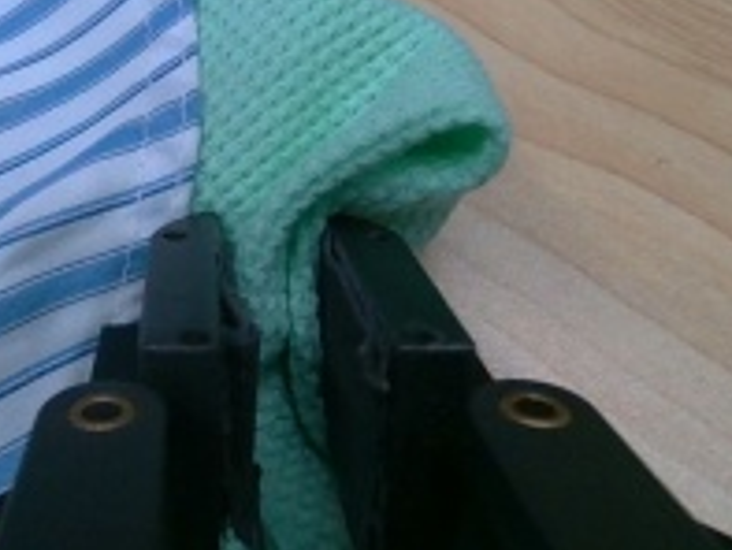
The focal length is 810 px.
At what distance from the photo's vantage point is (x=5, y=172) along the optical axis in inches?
3.78

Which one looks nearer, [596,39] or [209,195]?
[209,195]

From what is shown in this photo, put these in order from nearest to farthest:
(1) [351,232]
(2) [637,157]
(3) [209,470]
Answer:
(3) [209,470] < (1) [351,232] < (2) [637,157]

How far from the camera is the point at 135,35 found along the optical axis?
0.341 feet

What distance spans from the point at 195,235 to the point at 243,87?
0.84 inches

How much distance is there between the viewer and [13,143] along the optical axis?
0.099 meters

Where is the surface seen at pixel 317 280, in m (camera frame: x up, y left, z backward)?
(-0.001, 0.006, -0.093)

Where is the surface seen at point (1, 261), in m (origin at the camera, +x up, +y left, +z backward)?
(0.001, 0.043, -0.089)

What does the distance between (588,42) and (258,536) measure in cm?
10.2

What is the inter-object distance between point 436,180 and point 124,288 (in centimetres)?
3.9

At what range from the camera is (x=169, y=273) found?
0.265 feet

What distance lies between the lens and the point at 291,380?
9.2cm

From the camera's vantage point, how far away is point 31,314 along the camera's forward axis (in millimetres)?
88

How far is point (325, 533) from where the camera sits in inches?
3.48

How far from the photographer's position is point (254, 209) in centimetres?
9.3

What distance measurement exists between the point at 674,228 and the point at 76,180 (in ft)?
0.290

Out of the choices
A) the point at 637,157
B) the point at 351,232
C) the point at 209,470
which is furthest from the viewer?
the point at 637,157

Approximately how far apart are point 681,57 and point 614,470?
10.2 centimetres

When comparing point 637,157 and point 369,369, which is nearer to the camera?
point 369,369

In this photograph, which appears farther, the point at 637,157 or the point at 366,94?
the point at 637,157

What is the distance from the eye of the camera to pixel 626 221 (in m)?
0.131

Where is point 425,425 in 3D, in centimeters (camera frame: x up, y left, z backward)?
(-1.3, -0.5, -7.3)
